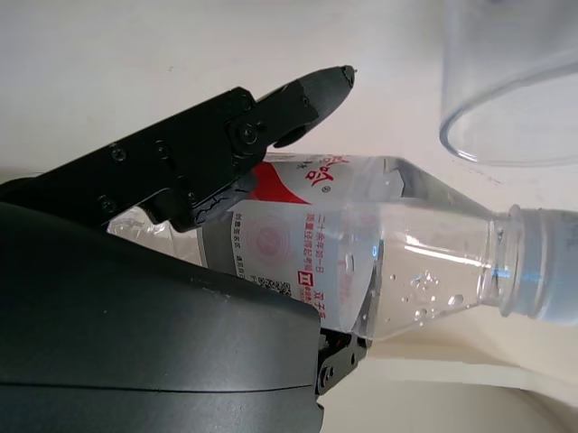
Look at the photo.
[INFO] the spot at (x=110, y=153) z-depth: 71 mm.
